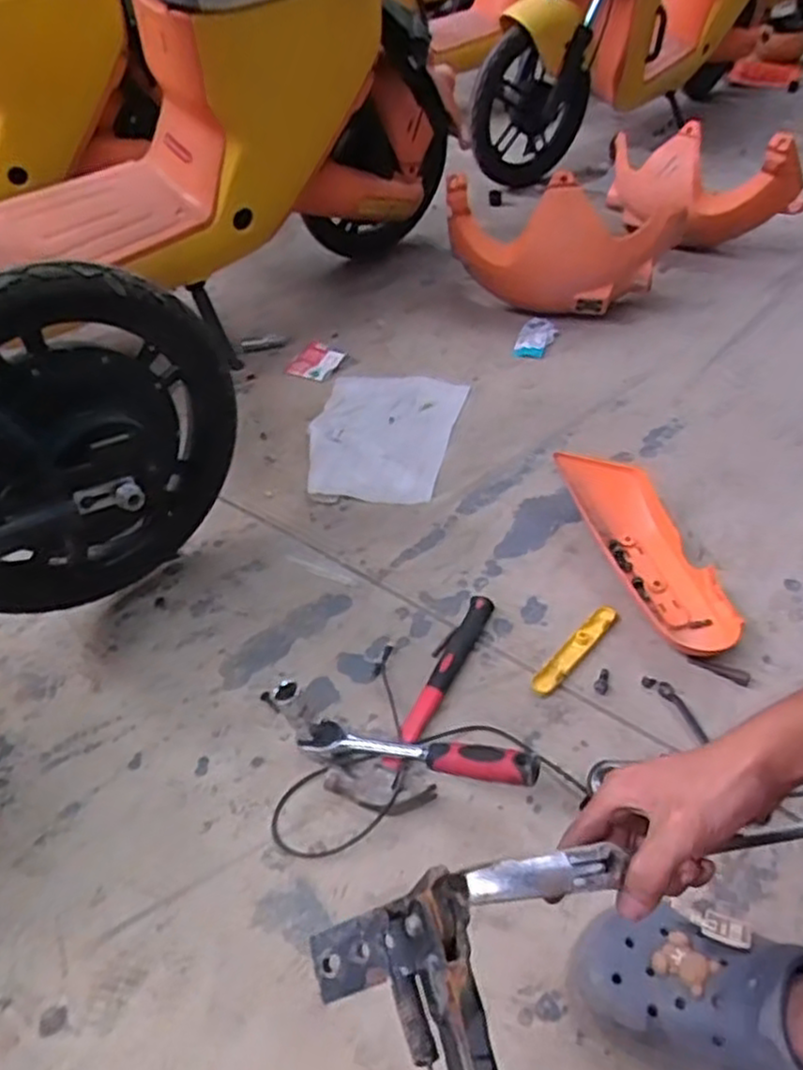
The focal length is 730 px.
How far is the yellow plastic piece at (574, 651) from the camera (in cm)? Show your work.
Opposite edges: (612, 608), (535, 693)
Real span ~ 12.7 cm
Span in the image = sqrt((612 - 535)**2 + (693 - 608)**2) = 115 px
Distance = focal length * real span / span in the image = 730 * 12.7 / 115 = 80.6 cm
